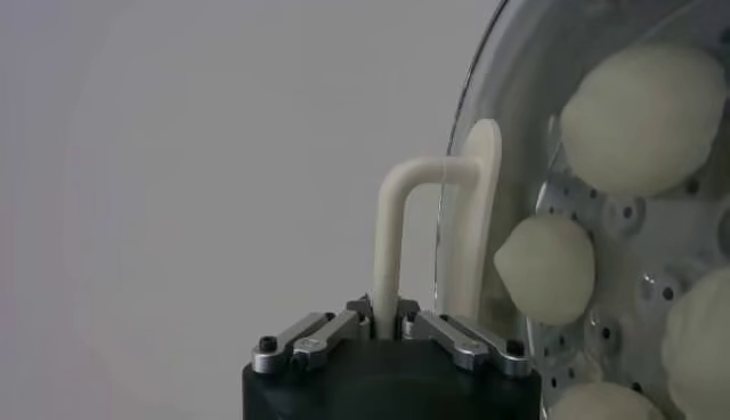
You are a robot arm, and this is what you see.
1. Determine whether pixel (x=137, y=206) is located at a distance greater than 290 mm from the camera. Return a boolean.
True
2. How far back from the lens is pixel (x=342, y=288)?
About 524 mm.
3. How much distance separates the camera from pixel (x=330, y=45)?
About 465 mm.
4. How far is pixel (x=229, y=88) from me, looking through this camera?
About 469 mm.
